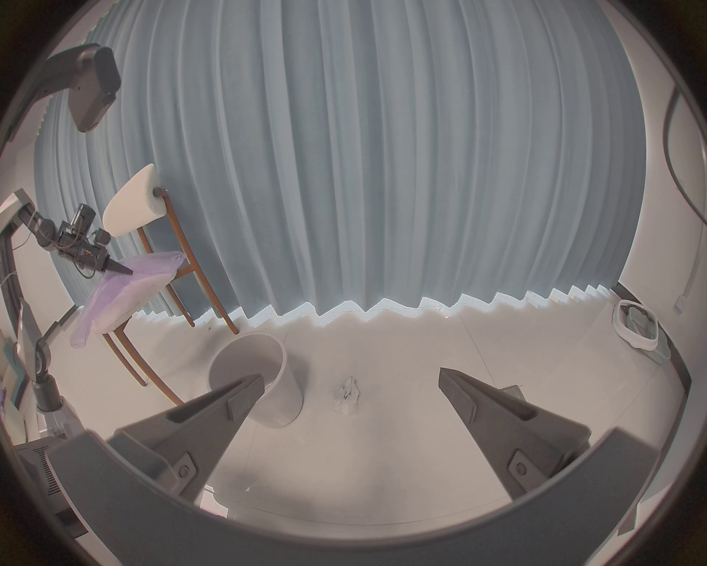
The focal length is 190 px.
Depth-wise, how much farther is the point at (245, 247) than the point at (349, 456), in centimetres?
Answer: 36.3 cm
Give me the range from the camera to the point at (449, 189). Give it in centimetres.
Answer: 58.2 cm
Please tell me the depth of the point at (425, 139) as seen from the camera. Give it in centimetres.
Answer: 48.8 cm
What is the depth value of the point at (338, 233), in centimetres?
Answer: 68.3 cm
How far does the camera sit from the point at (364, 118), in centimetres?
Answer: 46.5 cm
